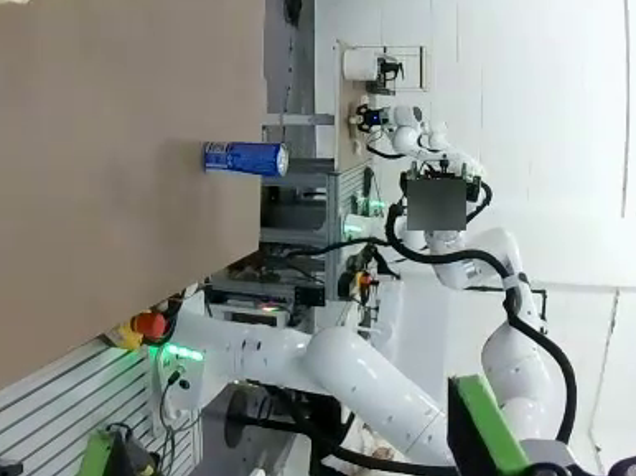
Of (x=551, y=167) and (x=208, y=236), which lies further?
(x=551, y=167)

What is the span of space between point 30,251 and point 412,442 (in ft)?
2.341

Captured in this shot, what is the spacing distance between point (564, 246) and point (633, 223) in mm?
547

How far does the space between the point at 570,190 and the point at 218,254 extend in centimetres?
359.4

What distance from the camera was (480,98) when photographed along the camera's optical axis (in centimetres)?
411.3

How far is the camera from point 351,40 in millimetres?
4347

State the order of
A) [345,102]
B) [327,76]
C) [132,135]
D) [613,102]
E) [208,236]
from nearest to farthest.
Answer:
[132,135] < [208,236] < [345,102] < [613,102] < [327,76]

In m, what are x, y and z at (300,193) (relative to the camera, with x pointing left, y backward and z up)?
(0.085, -2.983, 0.222)

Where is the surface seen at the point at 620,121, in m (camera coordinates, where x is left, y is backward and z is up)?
(-2.154, -3.818, 0.810)

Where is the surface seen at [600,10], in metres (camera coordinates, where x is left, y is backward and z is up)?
(-2.038, -3.720, 1.587)

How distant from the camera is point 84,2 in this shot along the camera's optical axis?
599 millimetres

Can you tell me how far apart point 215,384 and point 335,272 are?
1719 mm

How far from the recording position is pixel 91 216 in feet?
2.163

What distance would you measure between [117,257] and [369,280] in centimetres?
237.7

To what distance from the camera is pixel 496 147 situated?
13.585 feet

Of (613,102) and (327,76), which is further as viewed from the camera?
(327,76)

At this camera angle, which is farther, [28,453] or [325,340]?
[325,340]

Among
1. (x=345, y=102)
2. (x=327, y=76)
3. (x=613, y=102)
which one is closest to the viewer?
(x=345, y=102)

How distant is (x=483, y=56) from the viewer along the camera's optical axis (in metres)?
4.056

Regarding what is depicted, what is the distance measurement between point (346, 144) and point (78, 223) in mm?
2216

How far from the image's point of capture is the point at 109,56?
660 millimetres

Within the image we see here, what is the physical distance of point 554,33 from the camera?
386.1cm

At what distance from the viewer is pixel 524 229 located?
13.656 ft
